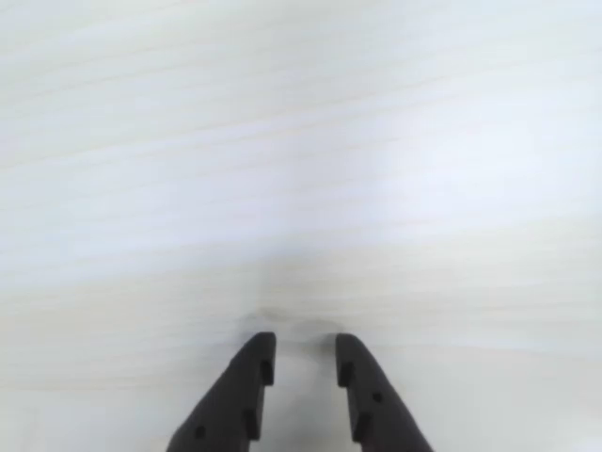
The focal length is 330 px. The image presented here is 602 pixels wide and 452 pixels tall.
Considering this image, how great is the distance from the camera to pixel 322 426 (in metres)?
0.129

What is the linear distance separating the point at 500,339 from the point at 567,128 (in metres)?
0.080

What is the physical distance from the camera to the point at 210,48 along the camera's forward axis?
0.134 m

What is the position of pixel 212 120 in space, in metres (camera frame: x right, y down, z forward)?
(-0.026, -0.052, 0.134)

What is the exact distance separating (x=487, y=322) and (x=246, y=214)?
0.327 ft

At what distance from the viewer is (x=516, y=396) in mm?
118

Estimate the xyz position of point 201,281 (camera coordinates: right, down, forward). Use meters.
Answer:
(-0.030, 0.014, 0.135)

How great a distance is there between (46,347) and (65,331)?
0.040 ft

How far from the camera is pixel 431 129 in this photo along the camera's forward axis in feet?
0.402

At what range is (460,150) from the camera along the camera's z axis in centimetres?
12.1

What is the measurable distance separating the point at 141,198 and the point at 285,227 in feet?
0.206

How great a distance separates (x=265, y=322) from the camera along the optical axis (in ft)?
0.433

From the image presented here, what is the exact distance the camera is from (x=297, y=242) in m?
0.130

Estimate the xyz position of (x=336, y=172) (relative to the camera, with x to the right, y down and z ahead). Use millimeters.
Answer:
(24, -29, 128)

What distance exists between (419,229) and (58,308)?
0.155 metres

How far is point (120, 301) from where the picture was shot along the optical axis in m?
0.140

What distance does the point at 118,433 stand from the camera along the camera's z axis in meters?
0.141

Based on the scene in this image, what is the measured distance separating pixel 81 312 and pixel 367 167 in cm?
13.5
